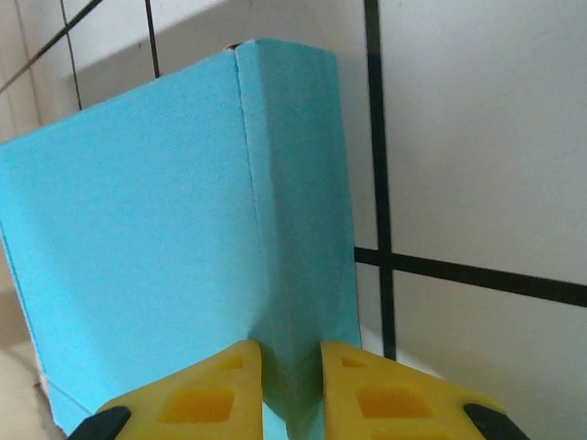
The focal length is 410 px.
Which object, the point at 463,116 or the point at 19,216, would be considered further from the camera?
the point at 19,216

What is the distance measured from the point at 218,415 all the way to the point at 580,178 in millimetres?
72

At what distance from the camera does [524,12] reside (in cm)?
6.6

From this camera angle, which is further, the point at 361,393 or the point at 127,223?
the point at 127,223

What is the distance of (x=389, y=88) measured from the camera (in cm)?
8.6

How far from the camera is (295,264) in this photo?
8.5 centimetres

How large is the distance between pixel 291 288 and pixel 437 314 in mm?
33

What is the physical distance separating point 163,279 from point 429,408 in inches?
3.06

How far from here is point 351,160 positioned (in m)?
0.10

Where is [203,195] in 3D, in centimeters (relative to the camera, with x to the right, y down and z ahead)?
(-2.1, -0.6, 9.3)

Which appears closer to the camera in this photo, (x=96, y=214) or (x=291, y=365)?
(x=291, y=365)

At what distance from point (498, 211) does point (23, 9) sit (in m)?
0.33

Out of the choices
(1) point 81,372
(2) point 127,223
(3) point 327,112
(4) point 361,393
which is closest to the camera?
(4) point 361,393

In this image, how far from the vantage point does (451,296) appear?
8.6 centimetres

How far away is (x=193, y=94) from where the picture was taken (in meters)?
0.09

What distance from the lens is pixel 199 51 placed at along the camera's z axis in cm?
13.3

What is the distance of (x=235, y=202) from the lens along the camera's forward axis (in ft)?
0.28

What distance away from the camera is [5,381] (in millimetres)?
648

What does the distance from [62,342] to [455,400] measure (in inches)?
7.40

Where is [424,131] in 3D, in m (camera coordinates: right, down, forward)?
(0.026, -0.018, 0.082)

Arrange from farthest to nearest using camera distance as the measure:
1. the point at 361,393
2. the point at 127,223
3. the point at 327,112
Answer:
1. the point at 127,223
2. the point at 327,112
3. the point at 361,393

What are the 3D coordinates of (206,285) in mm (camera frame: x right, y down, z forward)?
(-22, 16, 100)

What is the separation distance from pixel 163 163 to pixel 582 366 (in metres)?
0.10
